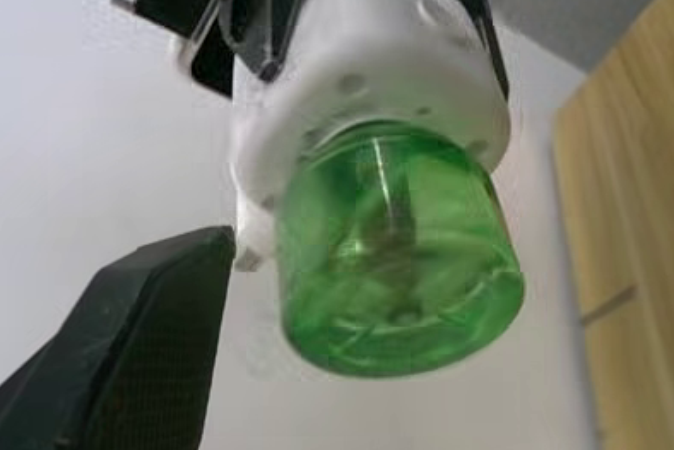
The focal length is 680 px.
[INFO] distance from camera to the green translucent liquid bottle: 11.5 cm
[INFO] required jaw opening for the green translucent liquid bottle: 4.2 cm
